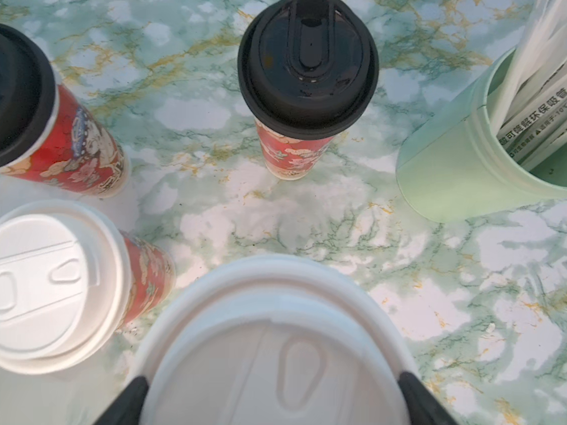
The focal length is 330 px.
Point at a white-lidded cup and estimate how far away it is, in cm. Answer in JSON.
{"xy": [273, 359], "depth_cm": 8.4}
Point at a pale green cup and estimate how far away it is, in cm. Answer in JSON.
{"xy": [460, 177], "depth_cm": 27.4}
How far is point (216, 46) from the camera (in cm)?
40.2
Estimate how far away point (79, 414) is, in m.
0.327
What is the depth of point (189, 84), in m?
0.392
